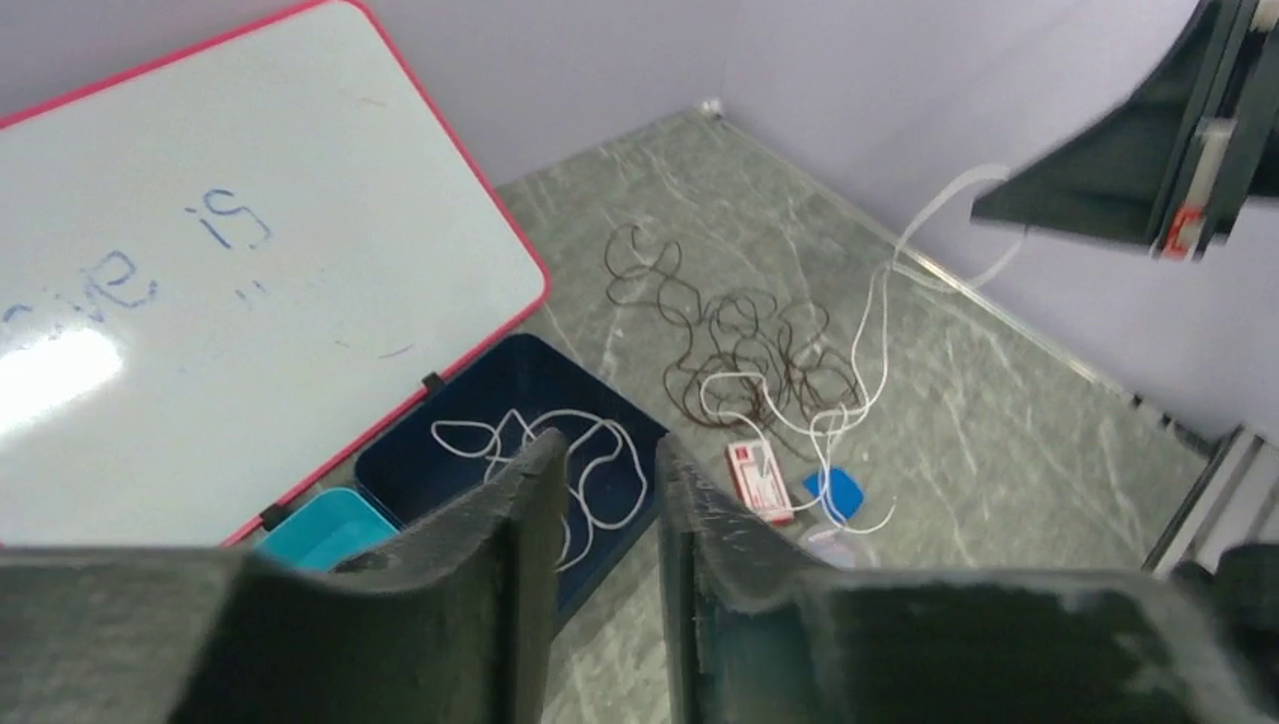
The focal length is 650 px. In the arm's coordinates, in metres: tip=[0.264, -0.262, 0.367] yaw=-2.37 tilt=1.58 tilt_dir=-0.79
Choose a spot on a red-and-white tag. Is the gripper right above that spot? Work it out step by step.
Red-and-white tag: at (753, 463)
Going straight down, the gripper lands: below the picture
Offset right in the picture ~ 0.127 m
Offset up in the picture ~ 0.203 m
Picture right, in the arm's axes = (cos(yaw), sin(yaw)) = (cos(-2.37), sin(-2.37)) = (-0.717, -0.697)
Picture up, in the arm's axes = (-sin(yaw), cos(yaw)) = (0.697, -0.717)
Move = offset right * picture right + offset up * picture up = 0.127 * (-0.717, -0.697) + 0.203 * (0.697, -0.717) = (0.050, -0.234) m
New position = tip + move = (0.264, -0.262) + (0.050, -0.234) = (0.314, -0.496) m
Length of the move = sqrt(0.050**2 + (-0.234)**2) = 0.239 m
Lined up (within 0.02 m)? 0.239 >= 0.02, so no
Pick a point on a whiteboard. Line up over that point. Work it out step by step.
Whiteboard: at (269, 260)
Going straight down, the gripper lands: below the picture
Offset right in the picture ~ -0.255 m
Offset up in the picture ~ 0.281 m
Picture right, in the arm's axes = (cos(yaw), sin(yaw)) = (cos(-2.37), sin(-2.37)) = (-0.717, -0.697)
Picture up, in the arm's axes = (-sin(yaw), cos(yaw)) = (0.697, -0.717)
Move = offset right * picture right + offset up * picture up = -0.255 * (-0.717, -0.697) + 0.281 * (0.697, -0.717) = (0.379, -0.024) m
New position = tip + move = (0.264, -0.262) + (0.379, -0.024) = (0.643, -0.286) m
Length of the move = sqrt(0.379**2 + (-0.024)**2) = 0.380 m
Lined up before the move (within 0.02 m)? 0.380 >= 0.02, so no
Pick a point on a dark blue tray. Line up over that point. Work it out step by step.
Dark blue tray: at (521, 376)
Going straight down, the gripper lands: below the picture
Offset right in the picture ~ -0.074 m
Offset up in the picture ~ 0.283 m
Picture right, in the arm's axes = (cos(yaw), sin(yaw)) = (cos(-2.37), sin(-2.37)) = (-0.717, -0.697)
Picture up, in the arm's axes = (-sin(yaw), cos(yaw)) = (0.697, -0.717)
Move = offset right * picture right + offset up * picture up = -0.074 * (-0.717, -0.697) + 0.283 * (0.697, -0.717) = (0.250, -0.151) m
New position = tip + move = (0.264, -0.262) + (0.250, -0.151) = (0.514, -0.413) m
Length of the move = sqrt(0.250**2 + (-0.151)**2) = 0.292 m
Lined up before the move (within 0.02 m)? 0.292 >= 0.02, so no
